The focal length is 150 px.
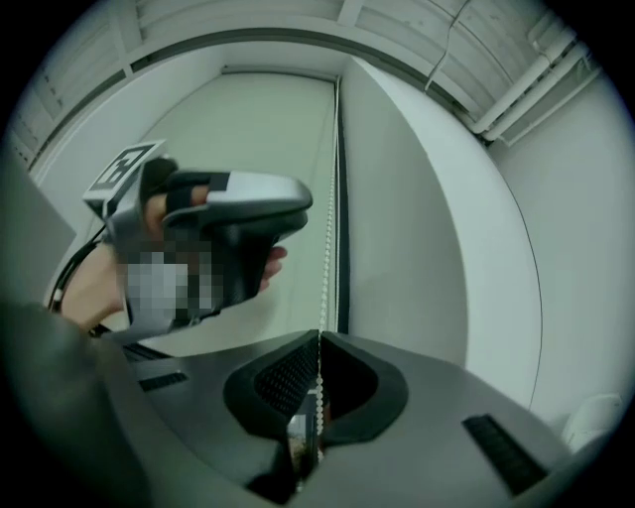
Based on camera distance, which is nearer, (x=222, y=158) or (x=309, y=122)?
(x=222, y=158)

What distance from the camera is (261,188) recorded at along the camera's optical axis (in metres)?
0.095

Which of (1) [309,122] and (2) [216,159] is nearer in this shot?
(2) [216,159]

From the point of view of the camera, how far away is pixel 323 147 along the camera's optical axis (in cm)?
38.7

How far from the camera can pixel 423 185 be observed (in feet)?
0.449

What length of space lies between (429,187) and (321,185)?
260 mm

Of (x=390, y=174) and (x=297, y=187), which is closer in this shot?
(x=297, y=187)

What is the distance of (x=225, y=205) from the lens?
0.270ft

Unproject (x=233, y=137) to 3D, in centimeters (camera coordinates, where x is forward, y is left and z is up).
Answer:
(31.8, 23.3, 32.4)

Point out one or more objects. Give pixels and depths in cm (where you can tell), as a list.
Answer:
- blind (248, 139): 32.7 cm
- chain (326, 263)

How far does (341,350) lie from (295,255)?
22.0 centimetres

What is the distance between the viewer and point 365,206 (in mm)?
271

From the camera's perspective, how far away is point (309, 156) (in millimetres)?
360

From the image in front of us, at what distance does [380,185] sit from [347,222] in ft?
0.418

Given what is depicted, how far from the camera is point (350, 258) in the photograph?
316 millimetres

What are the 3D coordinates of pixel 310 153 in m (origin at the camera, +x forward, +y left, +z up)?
(0.365, 0.022, 0.278)

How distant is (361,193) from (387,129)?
0.131 metres

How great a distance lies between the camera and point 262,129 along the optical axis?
34.9 cm
